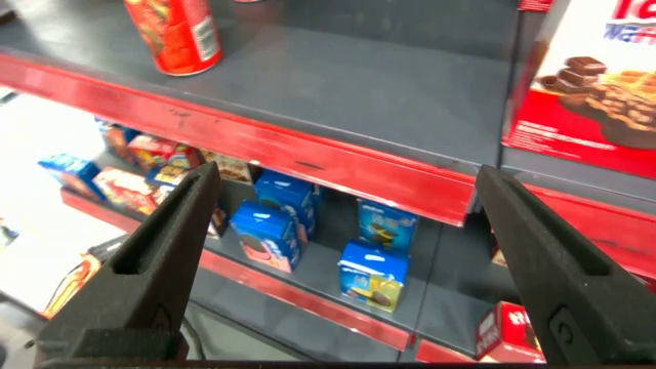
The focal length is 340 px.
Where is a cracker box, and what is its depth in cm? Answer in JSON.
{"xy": [372, 267], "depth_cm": 49.3}
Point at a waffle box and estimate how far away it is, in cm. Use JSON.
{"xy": [262, 224], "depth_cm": 56.0}
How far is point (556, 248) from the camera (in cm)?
8.3
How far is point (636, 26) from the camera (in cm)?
15.4
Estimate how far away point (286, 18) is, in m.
0.40
